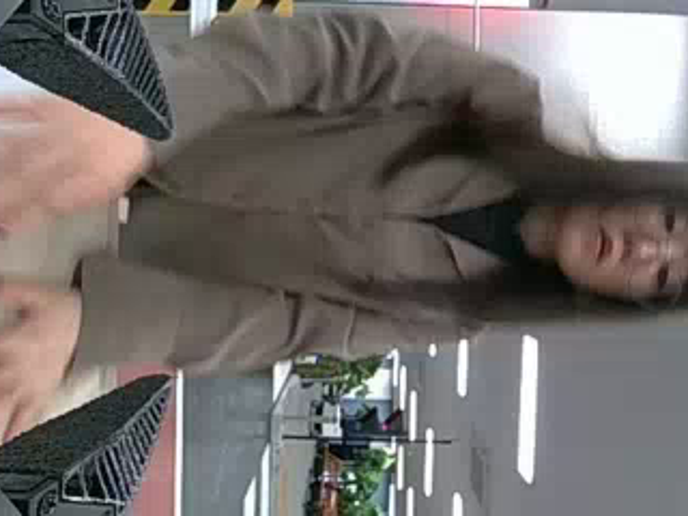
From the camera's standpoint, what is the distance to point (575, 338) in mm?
3259

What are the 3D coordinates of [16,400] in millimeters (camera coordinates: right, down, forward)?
(-281, 122, 404)

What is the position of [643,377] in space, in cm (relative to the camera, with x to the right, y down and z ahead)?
(163.1, 64.9, 246.9)

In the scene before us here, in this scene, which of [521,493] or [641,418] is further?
[521,493]

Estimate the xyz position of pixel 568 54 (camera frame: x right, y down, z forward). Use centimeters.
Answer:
(99.9, -90.5, 202.3)

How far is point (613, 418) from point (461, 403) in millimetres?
3783

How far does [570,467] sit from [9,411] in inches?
144.03

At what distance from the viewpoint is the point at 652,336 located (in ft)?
7.921

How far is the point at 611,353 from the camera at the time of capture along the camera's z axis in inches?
109.68

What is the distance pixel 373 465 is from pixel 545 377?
7613 mm

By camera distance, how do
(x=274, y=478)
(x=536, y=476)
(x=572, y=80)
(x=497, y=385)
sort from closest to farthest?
1. (x=572, y=80)
2. (x=536, y=476)
3. (x=497, y=385)
4. (x=274, y=478)

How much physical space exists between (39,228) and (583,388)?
339.8cm

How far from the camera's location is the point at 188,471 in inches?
128.93

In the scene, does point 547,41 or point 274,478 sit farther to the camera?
point 274,478

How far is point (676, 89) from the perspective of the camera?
201.0cm

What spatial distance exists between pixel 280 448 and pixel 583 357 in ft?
16.074

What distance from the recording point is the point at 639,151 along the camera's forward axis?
2.019 meters

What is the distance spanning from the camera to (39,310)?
42.0 centimetres

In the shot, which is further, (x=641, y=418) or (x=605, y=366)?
(x=605, y=366)

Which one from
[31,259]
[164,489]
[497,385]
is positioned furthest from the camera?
[497,385]

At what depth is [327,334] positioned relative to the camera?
0.591m

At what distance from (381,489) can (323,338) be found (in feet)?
35.526

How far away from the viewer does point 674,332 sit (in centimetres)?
224.4
